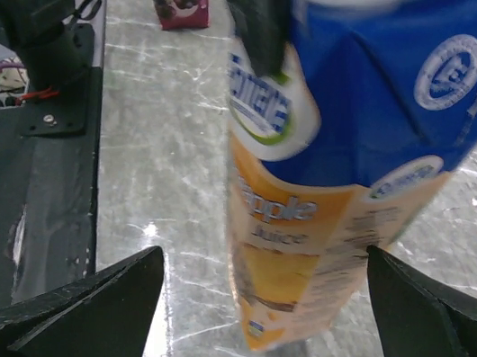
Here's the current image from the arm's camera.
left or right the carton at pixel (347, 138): Right.
